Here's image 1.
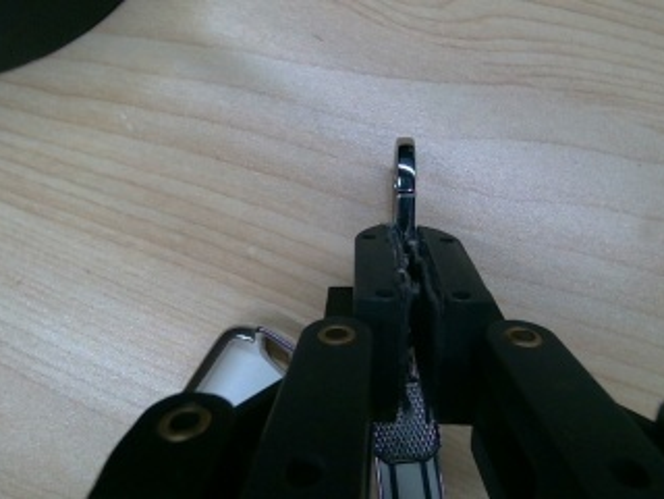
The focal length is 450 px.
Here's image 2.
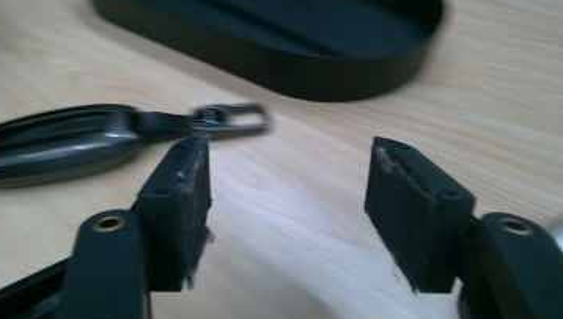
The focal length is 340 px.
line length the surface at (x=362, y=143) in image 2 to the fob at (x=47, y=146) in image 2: 15.4 centimeters
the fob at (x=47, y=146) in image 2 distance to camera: 15.2 centimeters
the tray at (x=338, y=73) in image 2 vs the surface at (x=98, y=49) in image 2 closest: the tray at (x=338, y=73) in image 2
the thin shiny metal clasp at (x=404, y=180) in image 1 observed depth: 10.6 centimeters
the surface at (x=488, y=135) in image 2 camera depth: 19.0 centimeters
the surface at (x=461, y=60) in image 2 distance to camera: 23.6 centimeters
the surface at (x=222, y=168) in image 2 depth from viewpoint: 16.8 centimeters
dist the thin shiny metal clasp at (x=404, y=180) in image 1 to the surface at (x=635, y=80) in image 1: 7.5 centimeters
